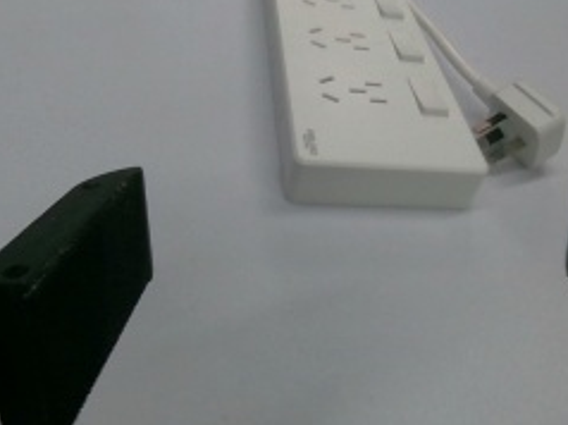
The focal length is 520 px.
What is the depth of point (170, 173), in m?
0.22
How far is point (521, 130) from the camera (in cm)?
24.8
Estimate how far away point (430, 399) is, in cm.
17.2
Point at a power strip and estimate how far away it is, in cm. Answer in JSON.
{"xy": [378, 146], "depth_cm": 22.0}
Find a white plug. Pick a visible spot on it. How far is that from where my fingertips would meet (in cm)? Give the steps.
Where the fingertips would meet: at (347, 197), depth ≈ 11.4 cm
White plug: at (519, 132), depth ≈ 25.1 cm
Ahead = object depth − fingertip depth = 25.1 − 11.4 = 13.7 cm
Right of the fingertips ≈ 9.5 cm
Down from the fingertips ≈ -2.2 cm
Total distance = √(ahead² + right² + down²) = √(13.7² + 9.5² + (-2.2)²) = 16.8 cm
